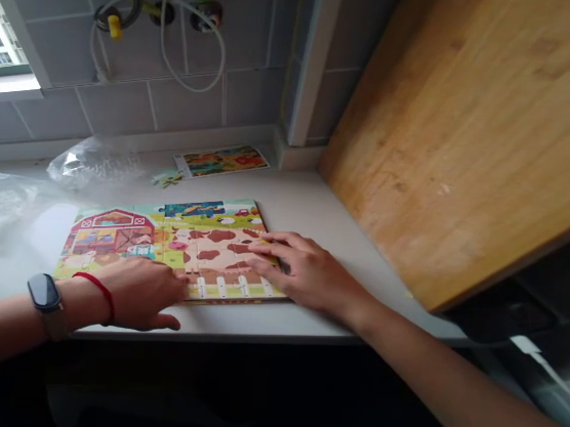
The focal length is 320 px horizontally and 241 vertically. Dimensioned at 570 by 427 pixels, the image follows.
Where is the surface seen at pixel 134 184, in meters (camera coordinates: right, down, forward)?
(-0.291, -0.076, 0.593)

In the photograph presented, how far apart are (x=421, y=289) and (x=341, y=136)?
315 millimetres

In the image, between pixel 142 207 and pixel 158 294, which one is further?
pixel 142 207

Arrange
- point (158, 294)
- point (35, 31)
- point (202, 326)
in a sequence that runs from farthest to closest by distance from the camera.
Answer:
point (35, 31), point (202, 326), point (158, 294)

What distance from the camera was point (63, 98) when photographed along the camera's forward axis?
538mm

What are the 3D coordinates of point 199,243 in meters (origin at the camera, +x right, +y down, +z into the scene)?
(-0.121, 0.061, 0.472)

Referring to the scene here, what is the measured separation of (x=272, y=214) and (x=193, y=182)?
0.175 metres

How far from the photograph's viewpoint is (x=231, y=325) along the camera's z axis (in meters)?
0.383

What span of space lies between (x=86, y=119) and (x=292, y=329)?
641 mm

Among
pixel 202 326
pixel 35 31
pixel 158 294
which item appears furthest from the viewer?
pixel 35 31

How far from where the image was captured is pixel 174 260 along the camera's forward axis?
438mm

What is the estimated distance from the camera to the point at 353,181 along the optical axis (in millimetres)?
558

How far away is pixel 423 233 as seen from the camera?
17.40 inches

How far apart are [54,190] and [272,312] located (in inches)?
18.79

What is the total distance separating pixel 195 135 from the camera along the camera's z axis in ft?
2.258

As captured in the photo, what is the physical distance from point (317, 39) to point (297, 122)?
172 mm

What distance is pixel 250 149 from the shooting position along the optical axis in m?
0.713

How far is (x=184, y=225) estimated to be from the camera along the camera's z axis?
49.9 centimetres

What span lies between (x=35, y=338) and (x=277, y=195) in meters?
0.462

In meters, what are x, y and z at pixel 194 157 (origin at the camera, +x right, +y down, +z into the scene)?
(-0.186, -0.161, 0.678)

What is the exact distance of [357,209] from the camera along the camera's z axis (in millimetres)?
552

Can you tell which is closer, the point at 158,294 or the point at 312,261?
the point at 158,294
